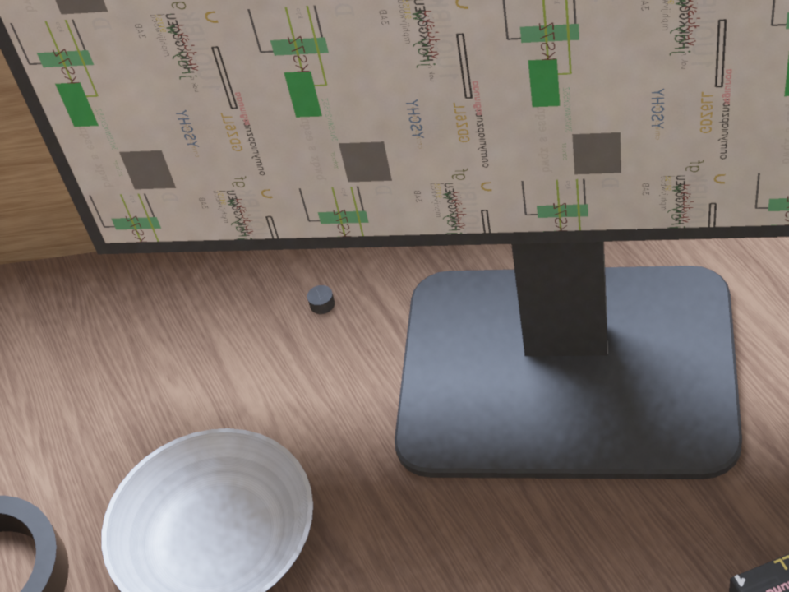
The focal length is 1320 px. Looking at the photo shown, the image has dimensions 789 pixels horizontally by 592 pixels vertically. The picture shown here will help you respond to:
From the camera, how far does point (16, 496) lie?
0.883 metres

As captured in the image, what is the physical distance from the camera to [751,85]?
0.674 meters

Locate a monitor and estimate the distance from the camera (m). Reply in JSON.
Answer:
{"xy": [454, 166], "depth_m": 0.739}

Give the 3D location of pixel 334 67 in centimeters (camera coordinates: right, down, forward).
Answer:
(-3.2, -12.0, 69.2)

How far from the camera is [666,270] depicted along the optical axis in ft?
2.997

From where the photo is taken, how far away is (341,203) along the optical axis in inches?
30.37

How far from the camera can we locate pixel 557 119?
0.704 metres

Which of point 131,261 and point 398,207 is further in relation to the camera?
point 131,261

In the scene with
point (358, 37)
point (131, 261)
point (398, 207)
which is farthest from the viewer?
point (131, 261)

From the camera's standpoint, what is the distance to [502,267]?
3.118 feet

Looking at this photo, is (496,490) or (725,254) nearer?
(496,490)

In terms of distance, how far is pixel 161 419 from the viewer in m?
0.907

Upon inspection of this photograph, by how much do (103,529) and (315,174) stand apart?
0.266 m

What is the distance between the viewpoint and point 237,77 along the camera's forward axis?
704mm

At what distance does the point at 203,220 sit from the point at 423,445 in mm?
202

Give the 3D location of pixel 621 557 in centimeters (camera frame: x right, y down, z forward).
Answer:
(13.6, 15.7, 78.8)

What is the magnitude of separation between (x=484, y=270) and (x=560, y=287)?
12.1 centimetres

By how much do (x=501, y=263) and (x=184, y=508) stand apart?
286 mm
